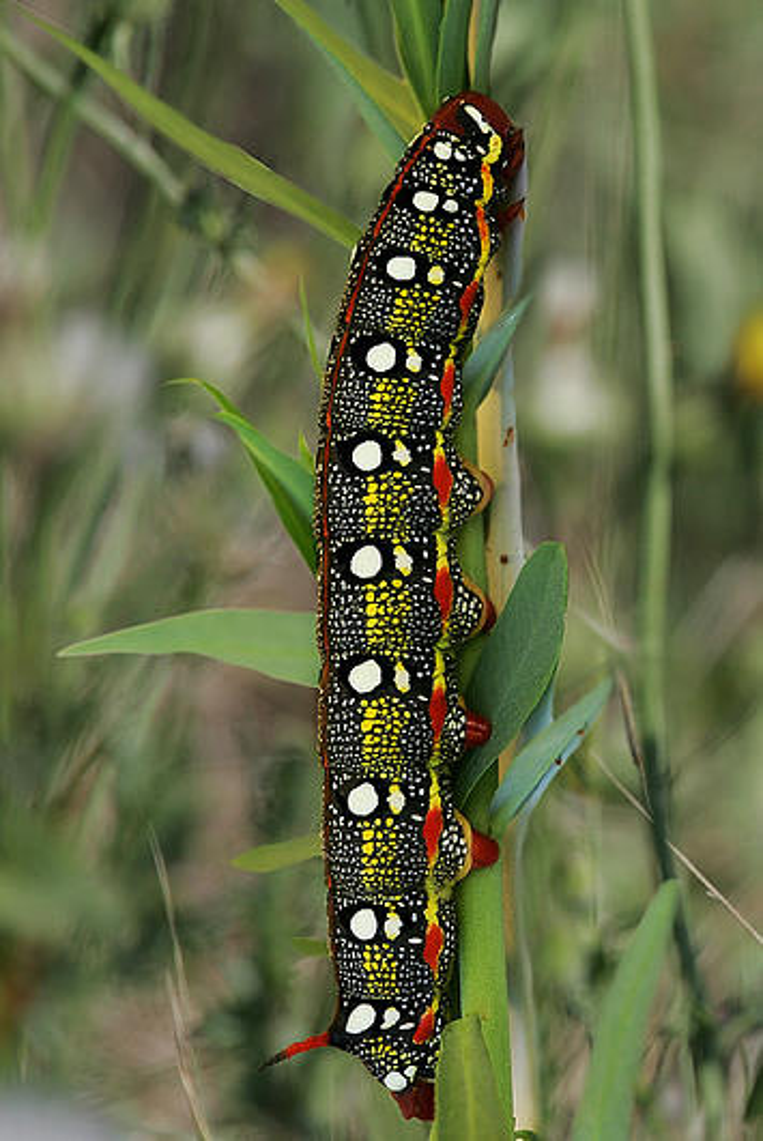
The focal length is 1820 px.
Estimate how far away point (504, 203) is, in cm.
14.5
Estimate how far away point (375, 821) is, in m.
0.148
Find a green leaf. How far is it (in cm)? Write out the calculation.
Pixel: (222, 641)
Edges: (59, 652), (314, 645)
Span in pixels = sqrt((314 - 59)^2 + (652 - 645)^2) = 255 px
Real span ≈ 1.9 cm
Distance from the camera = focal length * real span / span in pixels = 1820 * 1.9 / 255 = 13.6 cm
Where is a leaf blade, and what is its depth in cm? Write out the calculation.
Pixel: (521, 656)
Edges: (461, 802), (559, 544)
Span in pixels = sqrt((559 - 461)^2 + (802 - 544)^2) = 276 px
Real span ≈ 1.9 cm
Distance from the camera = focal length * real span / span in pixels = 1820 * 1.9 / 276 = 12.5 cm
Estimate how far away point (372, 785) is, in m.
0.149
